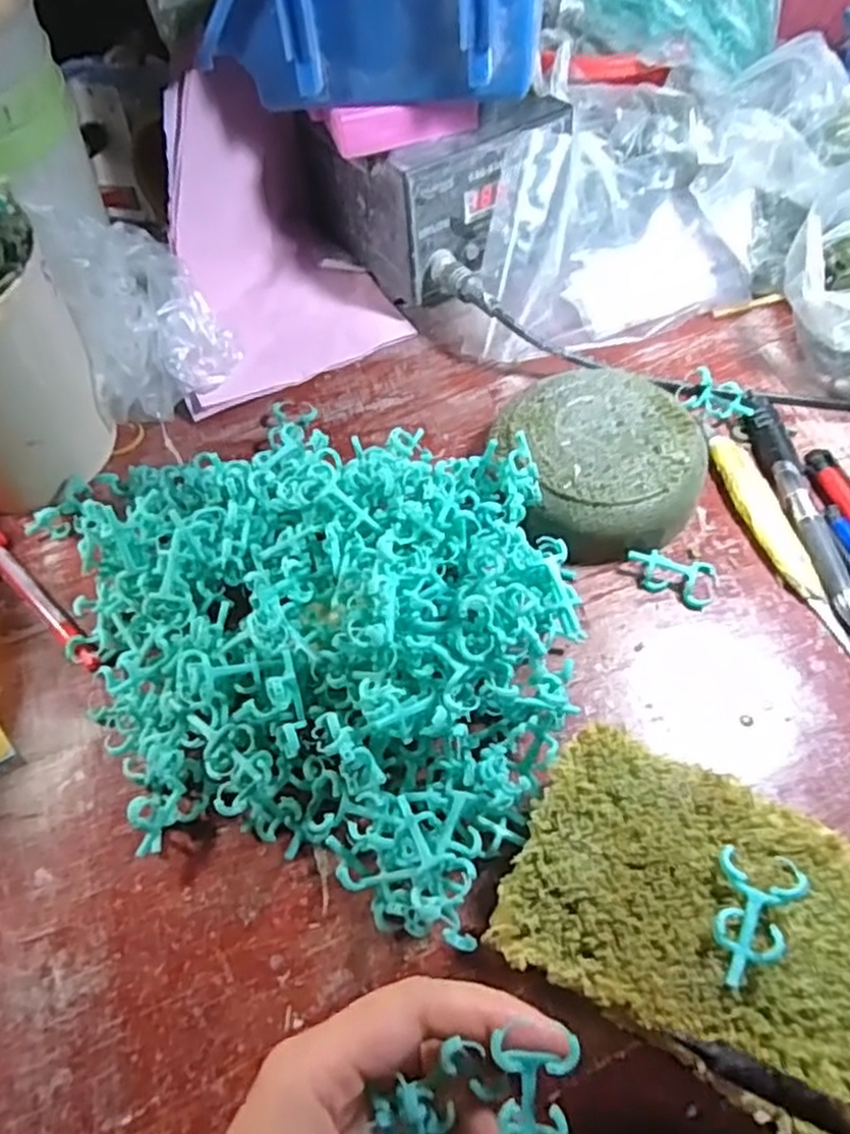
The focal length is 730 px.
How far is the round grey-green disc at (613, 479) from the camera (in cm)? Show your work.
Opposite edges: (490, 437), (705, 437)
Actual span ≈ 10.8 cm
Span in pixels = 705 − 490 = 215 px
Depth = focal length × actual span ÷ span in pixels = 730 × 10.8 ÷ 215 = 36.7 cm
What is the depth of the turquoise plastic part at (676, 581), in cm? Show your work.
Opposite edges: (627, 555), (715, 580)
Actual span ≈ 4.3 cm
Span in pixels = √((715 − 627)² + (580 − 555)²) = 91 px
Depth = focal length × actual span ÷ span in pixels = 730 × 4.3 ÷ 91 = 34.5 cm
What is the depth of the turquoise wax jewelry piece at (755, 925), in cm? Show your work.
Opposite edges: (736, 853), (724, 986)
Actual span ≈ 4.2 cm
Span in pixels = √((736 − 724)² + (986 − 853)²) = 134 px
Depth = focal length × actual span ÷ span in pixels = 730 × 4.2 ÷ 134 = 22.9 cm
